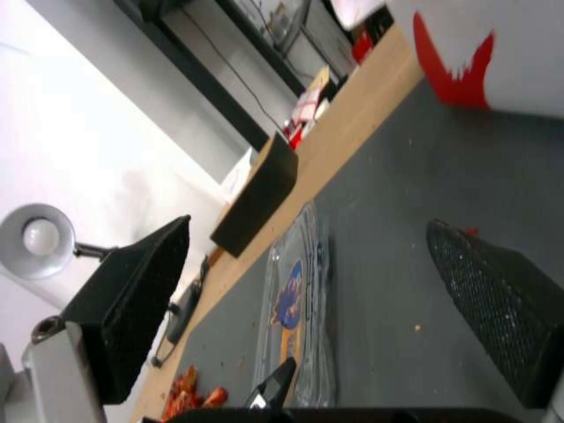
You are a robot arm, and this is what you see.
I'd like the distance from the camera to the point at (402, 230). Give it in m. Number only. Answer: 0.280
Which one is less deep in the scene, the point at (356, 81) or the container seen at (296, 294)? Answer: container seen at (296, 294)
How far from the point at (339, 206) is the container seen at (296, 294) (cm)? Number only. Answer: 11.7
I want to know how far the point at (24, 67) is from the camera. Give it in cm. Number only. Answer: 69.3
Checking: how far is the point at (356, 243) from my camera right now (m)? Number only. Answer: 0.332
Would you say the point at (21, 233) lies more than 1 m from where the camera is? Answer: nope
